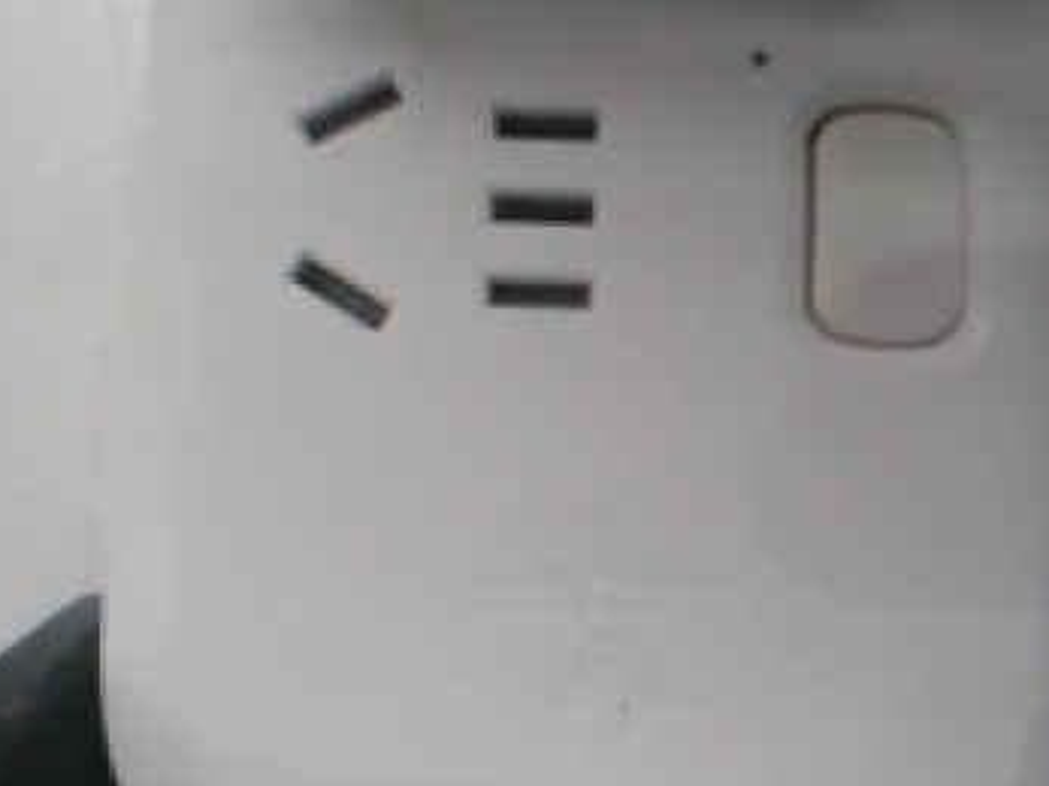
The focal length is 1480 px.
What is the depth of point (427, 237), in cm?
10.6
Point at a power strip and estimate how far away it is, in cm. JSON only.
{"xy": [603, 476], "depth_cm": 10.4}
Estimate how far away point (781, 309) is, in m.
0.11
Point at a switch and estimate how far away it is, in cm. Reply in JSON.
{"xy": [884, 164], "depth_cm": 11.0}
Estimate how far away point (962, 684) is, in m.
0.10
